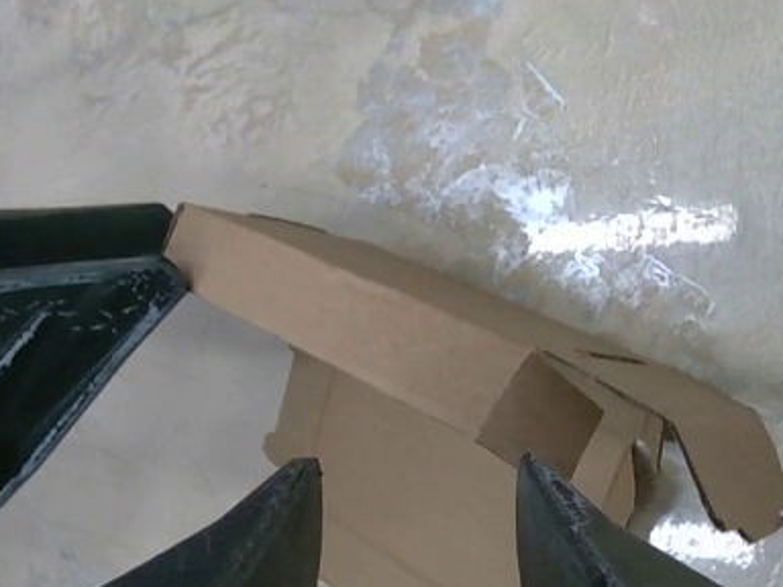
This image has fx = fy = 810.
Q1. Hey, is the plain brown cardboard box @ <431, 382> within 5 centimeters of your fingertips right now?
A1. Yep.

